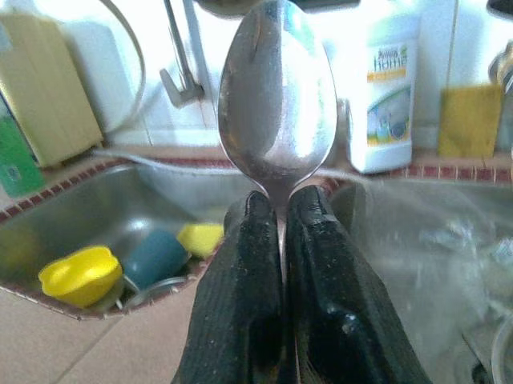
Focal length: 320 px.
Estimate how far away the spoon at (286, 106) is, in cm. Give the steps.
True size ≈ 4.2 cm
Opposite edges: (218, 106), (336, 106)
Size in the image = 336 - 218 = 118 px
Depth = focal length * true size / size in the image = 320 * 4.2 / 118 = 11.4 cm
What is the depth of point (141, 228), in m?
0.683
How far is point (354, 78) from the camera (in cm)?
39.2
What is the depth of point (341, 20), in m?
0.449
